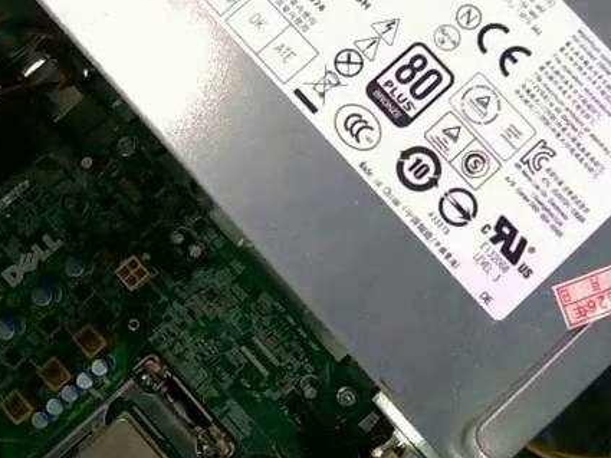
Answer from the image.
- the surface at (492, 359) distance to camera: 0.09 meters
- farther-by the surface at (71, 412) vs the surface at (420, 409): 0.13 meters
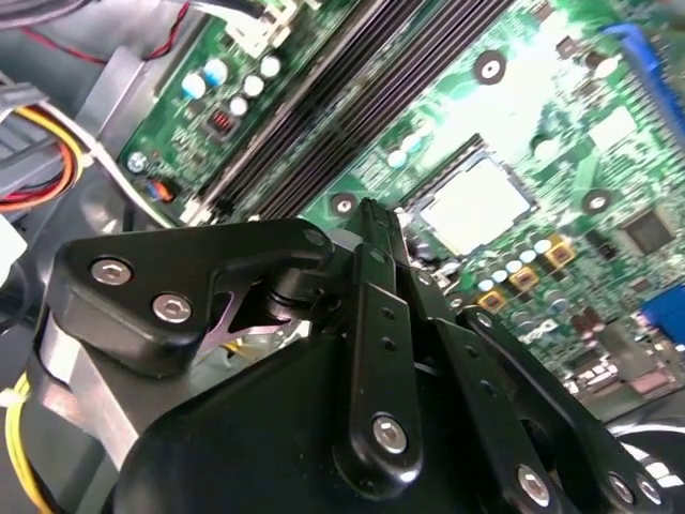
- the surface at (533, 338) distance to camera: 0.22 meters
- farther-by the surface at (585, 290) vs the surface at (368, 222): 0.05 meters
